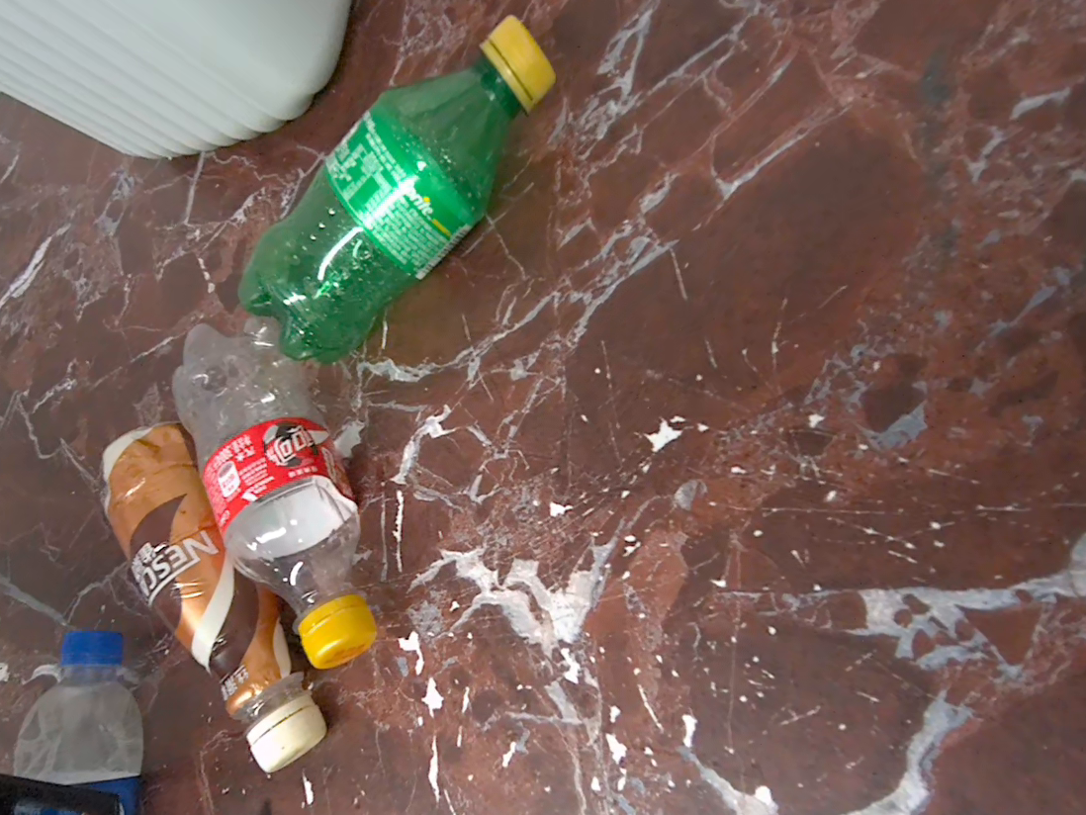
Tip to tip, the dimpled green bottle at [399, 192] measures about 149 mm.
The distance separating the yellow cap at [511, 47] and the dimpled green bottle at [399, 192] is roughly 68 mm.
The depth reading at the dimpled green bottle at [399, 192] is 267 mm.
